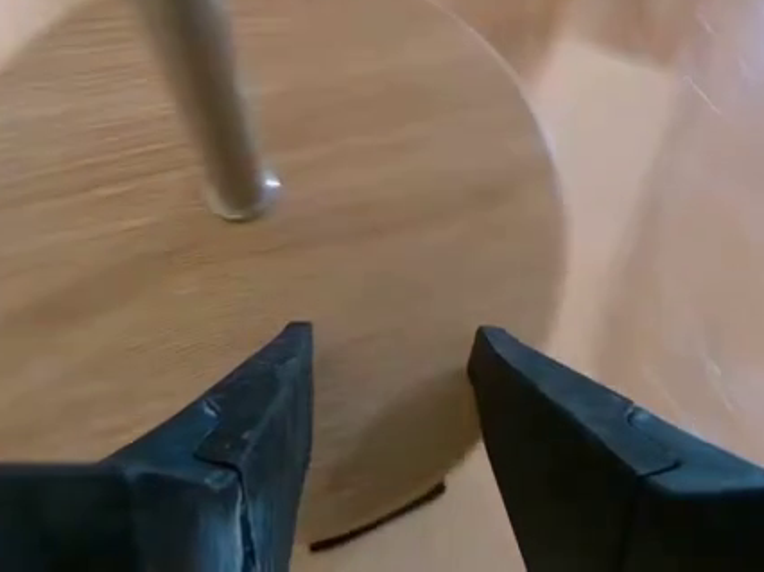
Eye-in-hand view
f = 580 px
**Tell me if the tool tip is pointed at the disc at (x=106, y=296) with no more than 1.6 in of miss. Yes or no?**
no

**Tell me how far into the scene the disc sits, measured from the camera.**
approx. 4.6 in

